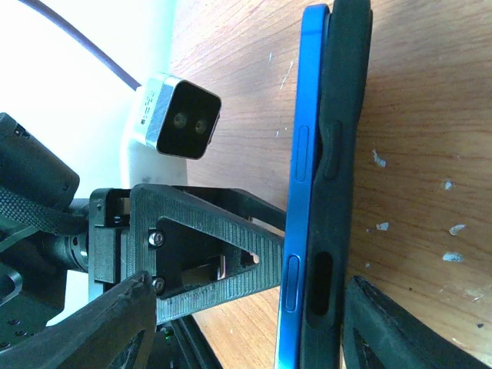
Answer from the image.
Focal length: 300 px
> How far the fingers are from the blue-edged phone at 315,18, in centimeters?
~8.8 cm
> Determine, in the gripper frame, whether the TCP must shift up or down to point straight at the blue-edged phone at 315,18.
up
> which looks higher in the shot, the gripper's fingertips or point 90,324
the gripper's fingertips
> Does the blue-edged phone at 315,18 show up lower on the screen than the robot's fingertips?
no
